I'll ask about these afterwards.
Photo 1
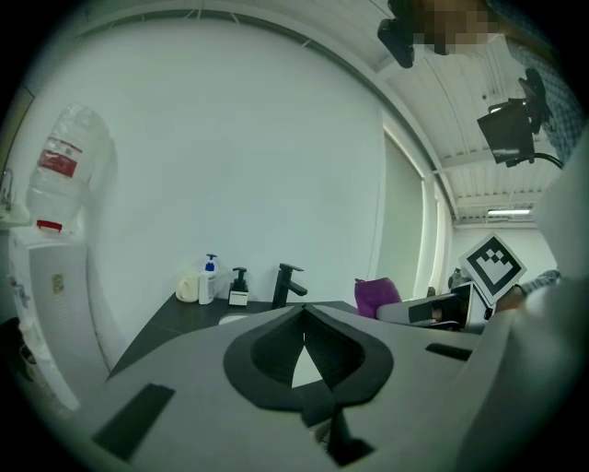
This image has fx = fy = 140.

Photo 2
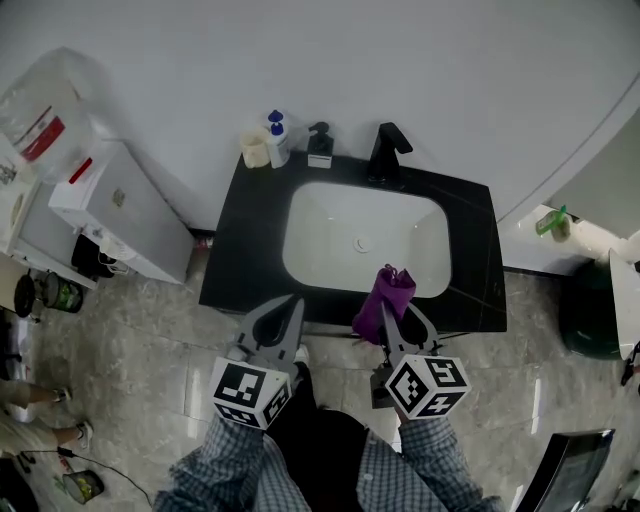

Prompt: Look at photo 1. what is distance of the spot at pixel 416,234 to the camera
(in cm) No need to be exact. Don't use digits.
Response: one hundred sixty-nine centimetres

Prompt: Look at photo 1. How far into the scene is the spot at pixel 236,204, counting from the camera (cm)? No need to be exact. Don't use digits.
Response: fifty-one centimetres

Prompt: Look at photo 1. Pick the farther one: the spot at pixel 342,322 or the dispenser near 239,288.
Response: the dispenser near 239,288

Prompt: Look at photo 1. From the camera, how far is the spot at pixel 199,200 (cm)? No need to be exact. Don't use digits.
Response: forty-five centimetres

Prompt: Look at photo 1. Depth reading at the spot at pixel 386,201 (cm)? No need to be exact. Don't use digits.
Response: one hundred twenty-five centimetres

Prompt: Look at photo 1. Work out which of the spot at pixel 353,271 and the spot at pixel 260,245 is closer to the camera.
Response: the spot at pixel 260,245

